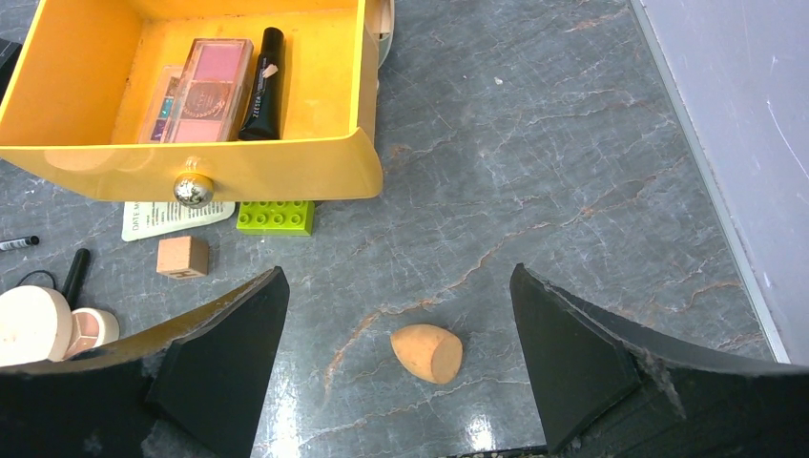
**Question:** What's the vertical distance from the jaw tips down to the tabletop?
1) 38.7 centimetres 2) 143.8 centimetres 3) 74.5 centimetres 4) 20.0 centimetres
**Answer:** 4

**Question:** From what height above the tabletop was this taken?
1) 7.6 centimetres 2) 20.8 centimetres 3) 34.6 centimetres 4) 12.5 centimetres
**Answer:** 3

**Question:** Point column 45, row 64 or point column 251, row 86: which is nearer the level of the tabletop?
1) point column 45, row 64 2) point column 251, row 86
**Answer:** 2

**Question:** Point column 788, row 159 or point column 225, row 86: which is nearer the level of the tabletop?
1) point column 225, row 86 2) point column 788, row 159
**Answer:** 2

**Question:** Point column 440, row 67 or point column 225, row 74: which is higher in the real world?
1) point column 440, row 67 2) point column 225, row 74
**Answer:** 2

